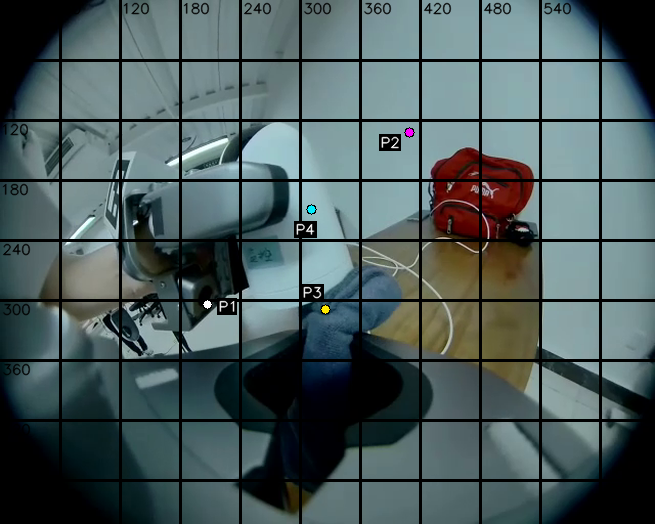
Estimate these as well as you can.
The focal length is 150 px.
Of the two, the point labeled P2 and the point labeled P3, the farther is the point labeled P2.
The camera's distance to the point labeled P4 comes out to 79 millimeters.
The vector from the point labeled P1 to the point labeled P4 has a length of 123 millimeters.
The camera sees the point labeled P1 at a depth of 113 millimeters.
